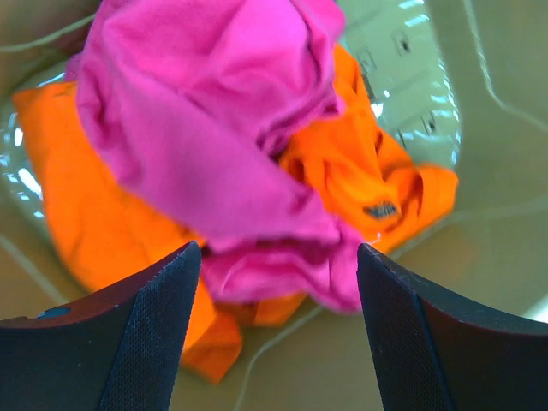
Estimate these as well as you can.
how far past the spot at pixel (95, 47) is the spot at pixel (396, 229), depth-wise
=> 0.081m.
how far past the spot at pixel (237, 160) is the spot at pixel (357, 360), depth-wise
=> 0.064m.
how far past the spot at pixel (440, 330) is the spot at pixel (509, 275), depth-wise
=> 0.146m.
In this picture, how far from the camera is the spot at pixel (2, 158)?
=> 0.212m.
